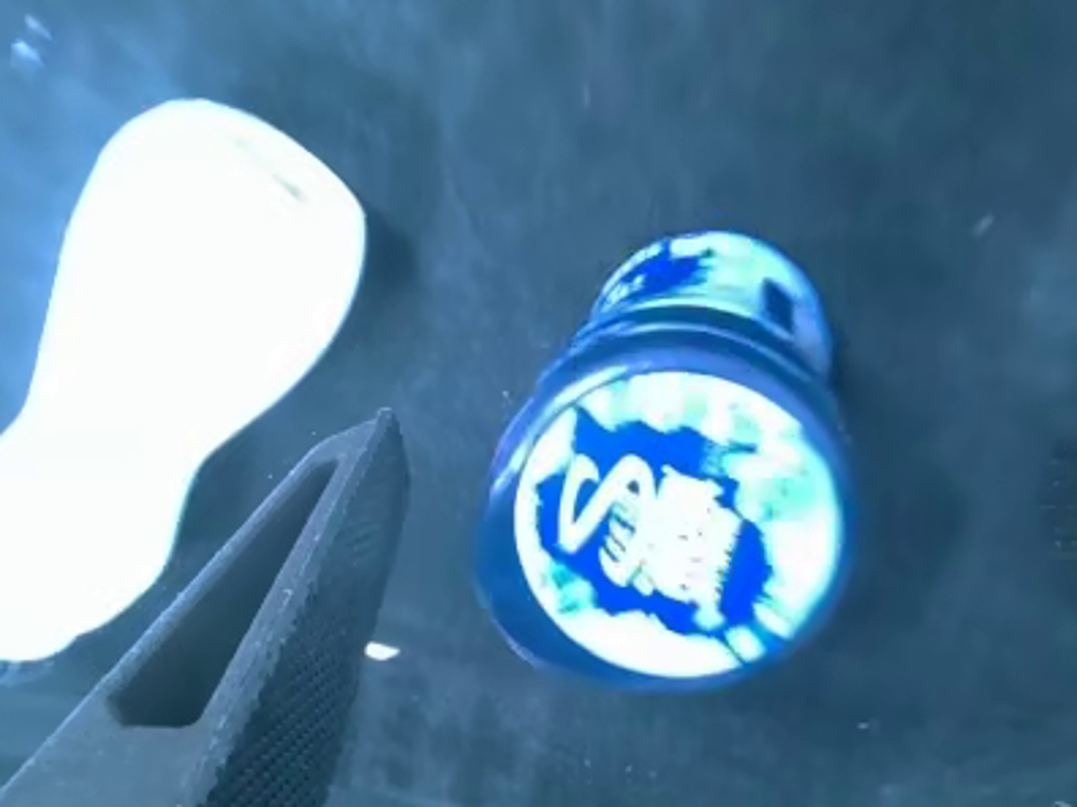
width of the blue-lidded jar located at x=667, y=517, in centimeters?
Roughly 4.4 cm.
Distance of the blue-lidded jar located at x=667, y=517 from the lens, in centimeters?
Roughly 11.0 cm.
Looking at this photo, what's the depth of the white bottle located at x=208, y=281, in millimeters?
Roughly 161 mm.
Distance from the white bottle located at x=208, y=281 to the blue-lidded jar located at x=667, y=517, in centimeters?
Roughly 10.6 cm.
